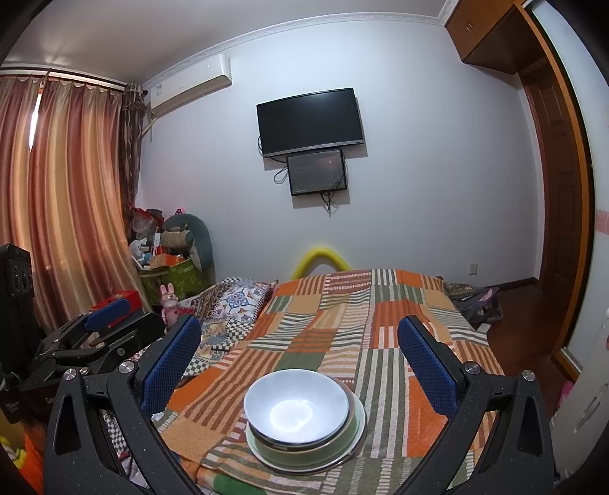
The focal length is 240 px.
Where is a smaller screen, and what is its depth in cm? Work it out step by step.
Position in the image: (317, 172)
Edge pixels: (289, 175), (344, 168)
Size in pixels = √((344 - 289)² + (175 - 168)²) = 55 px
True size ≈ 38.3 cm
Depth = focal length × true size / size in pixels = 240 × 38.3 / 55 = 167.1 cm
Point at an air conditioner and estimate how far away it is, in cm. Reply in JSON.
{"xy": [190, 88], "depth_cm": 147.5}
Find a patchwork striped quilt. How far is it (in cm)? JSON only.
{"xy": [343, 324], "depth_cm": 66.3}
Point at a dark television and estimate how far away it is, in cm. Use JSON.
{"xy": [310, 122], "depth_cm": 146.0}
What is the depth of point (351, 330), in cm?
59.1
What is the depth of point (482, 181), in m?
1.36
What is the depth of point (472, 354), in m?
0.37
